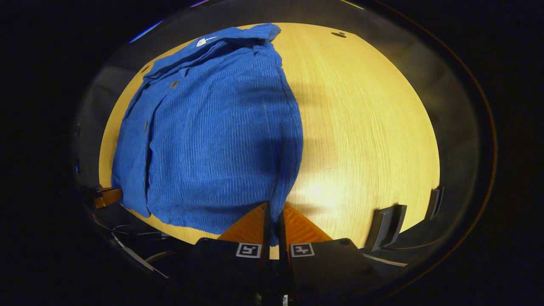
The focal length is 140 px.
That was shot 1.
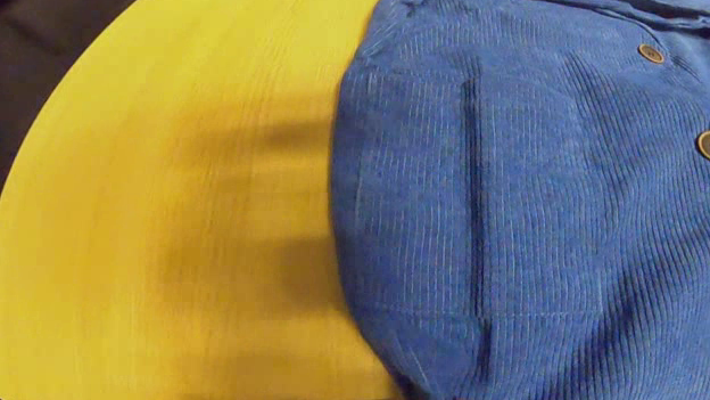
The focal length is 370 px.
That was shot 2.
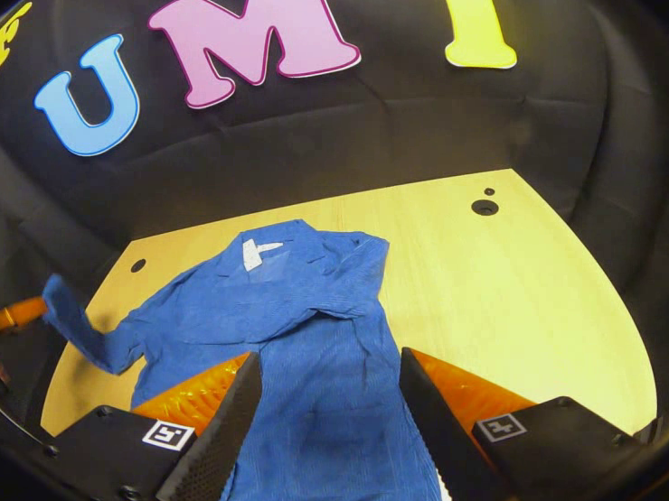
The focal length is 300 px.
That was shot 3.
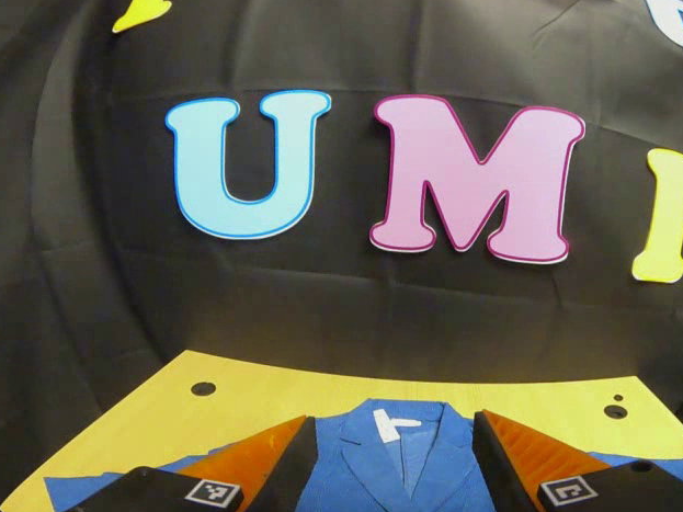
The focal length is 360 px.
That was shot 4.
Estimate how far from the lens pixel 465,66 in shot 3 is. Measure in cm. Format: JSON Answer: {"answer_cm": 40.0}
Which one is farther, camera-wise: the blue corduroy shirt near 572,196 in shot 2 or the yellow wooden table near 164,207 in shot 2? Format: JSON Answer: {"answer": "yellow wooden table"}
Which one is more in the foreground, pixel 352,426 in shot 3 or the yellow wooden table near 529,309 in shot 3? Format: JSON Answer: {"answer": "pixel 352,426 in shot 3"}
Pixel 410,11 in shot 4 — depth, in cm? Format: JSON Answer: {"answer_cm": 47.3}
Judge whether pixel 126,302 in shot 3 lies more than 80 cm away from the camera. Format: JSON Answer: {"answer": false}
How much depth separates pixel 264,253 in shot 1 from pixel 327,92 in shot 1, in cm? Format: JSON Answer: {"answer_cm": 10.3}
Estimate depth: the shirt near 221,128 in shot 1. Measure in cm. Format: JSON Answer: {"answer_cm": 14.6}
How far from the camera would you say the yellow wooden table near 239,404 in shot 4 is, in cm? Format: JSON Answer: {"answer_cm": 63.1}
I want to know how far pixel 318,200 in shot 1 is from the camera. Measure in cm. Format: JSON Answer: {"answer_cm": 13.7}
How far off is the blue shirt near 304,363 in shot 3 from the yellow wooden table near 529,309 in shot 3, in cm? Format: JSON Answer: {"answer_cm": 31.4}
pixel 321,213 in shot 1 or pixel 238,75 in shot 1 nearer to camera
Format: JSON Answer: {"answer": "pixel 321,213 in shot 1"}
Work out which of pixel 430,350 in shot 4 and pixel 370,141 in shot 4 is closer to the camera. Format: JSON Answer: {"answer": "pixel 370,141 in shot 4"}
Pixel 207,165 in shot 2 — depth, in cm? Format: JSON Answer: {"answer_cm": 18.2}
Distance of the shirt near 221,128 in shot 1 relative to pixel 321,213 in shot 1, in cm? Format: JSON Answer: {"answer_cm": 15.9}
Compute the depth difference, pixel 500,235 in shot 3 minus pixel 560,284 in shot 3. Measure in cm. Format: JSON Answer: {"answer_cm": 12.1}
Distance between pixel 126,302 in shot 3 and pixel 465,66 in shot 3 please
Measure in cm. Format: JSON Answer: {"answer_cm": 93.3}
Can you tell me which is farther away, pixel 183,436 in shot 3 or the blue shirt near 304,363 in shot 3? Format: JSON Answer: {"answer": "blue shirt near 304,363 in shot 3"}
